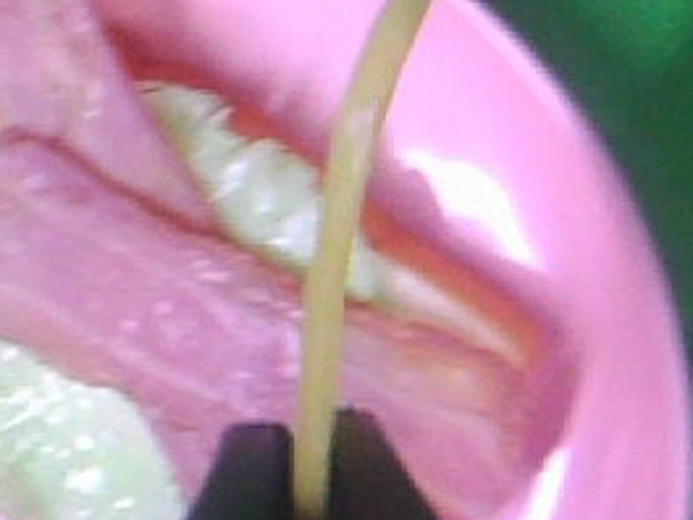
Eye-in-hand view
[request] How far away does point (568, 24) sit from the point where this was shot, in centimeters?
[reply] approx. 26.2 centimeters
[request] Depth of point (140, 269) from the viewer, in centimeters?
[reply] approx. 26.8 centimeters
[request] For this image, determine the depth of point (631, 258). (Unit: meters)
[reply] approx. 0.238 meters
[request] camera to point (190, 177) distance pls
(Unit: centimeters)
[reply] approx. 26.3 centimeters
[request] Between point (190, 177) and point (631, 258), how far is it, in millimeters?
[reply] approx. 88 millimeters
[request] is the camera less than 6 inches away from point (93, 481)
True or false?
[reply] false
